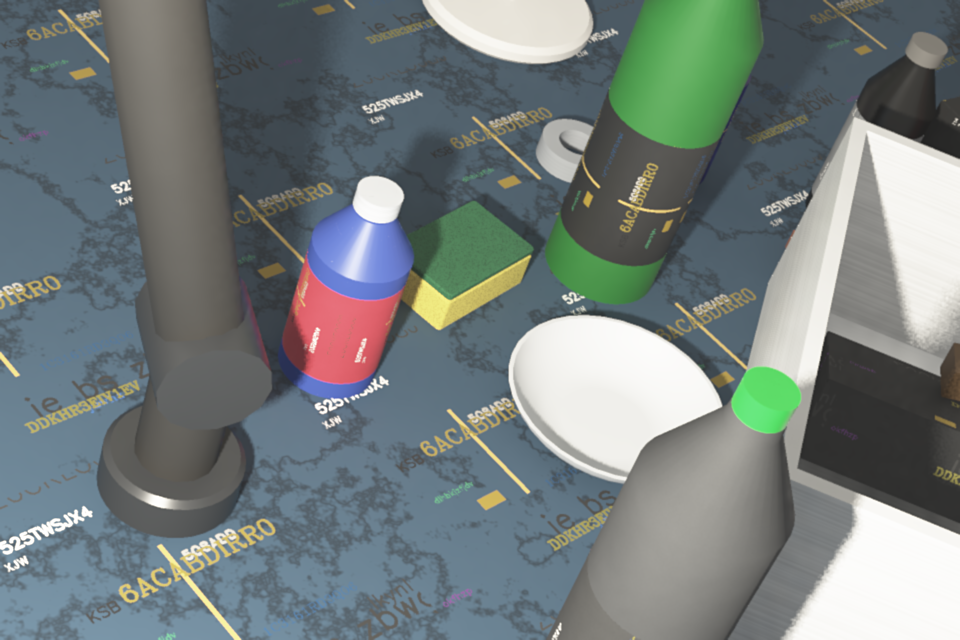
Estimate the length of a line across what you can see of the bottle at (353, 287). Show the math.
Actual size ≈ 6.6 cm
Edges: (302, 270), (398, 302)
Size in the image = √((398 − 302)² + (302 − 270)²) = 101 px
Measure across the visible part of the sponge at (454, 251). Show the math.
Actual size ≈ 7.1 cm
Edges: (436, 220), (484, 303)
Size in the image = √((484 − 436)² + (303 − 220)²) = 96 px
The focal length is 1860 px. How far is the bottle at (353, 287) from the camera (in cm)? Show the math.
Distance = focal length × actual size ÷ size in the image = 1860 × 6.6 ÷ 101 = 121.5 cm
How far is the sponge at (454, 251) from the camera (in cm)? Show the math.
Distance = focal length × actual size ÷ size in the image = 1860 × 7.1 ÷ 96 = 137.6 cm
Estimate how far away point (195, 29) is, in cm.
89.6
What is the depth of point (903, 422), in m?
1.280
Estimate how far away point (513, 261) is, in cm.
136.5
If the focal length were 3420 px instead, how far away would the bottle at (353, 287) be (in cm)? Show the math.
Distance = focal length × actual size ÷ size in the image = 3420 × 6.6 ÷ 101 = 223.5 cm
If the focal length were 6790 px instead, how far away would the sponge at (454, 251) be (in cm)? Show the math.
Distance = focal length × actual size ÷ size in the image = 6790 × 7.1 ÷ 96 = 502.2 cm
